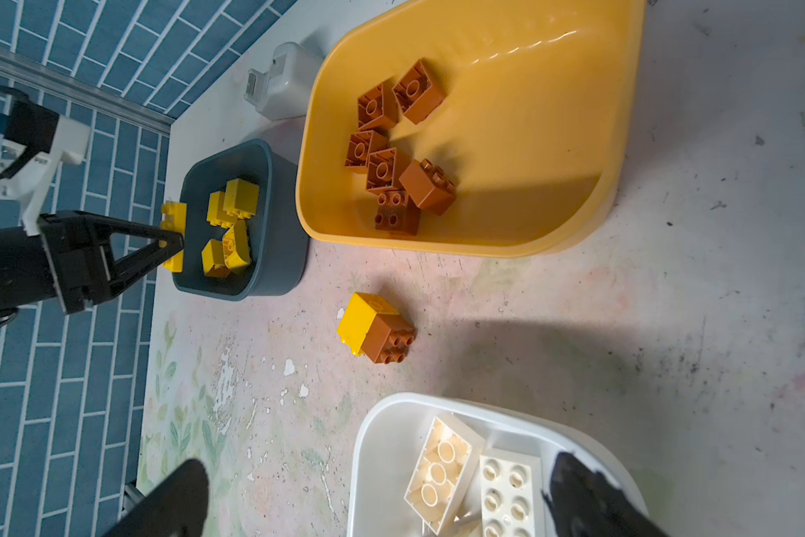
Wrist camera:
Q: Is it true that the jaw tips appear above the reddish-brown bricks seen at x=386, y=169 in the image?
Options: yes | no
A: no
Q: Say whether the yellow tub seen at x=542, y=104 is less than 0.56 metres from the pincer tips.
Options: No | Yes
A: Yes
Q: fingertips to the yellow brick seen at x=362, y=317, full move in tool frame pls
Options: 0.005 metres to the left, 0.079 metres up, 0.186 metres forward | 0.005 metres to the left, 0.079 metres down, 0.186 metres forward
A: 0.005 metres to the left, 0.079 metres down, 0.186 metres forward
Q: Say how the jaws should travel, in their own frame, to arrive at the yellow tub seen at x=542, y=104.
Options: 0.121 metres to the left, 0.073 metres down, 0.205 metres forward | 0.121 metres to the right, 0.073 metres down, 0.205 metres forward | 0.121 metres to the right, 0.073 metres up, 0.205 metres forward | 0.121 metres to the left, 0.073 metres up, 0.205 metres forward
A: 0.121 metres to the right, 0.073 metres up, 0.205 metres forward
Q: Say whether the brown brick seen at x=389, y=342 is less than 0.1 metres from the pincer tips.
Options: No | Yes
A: No
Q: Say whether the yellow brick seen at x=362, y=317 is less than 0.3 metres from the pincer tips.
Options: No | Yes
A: Yes
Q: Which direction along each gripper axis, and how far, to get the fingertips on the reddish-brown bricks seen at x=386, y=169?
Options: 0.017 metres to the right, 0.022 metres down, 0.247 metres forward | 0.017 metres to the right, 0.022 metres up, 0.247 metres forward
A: 0.017 metres to the right, 0.022 metres up, 0.247 metres forward
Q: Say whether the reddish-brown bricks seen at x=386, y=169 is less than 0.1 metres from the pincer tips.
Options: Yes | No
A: No
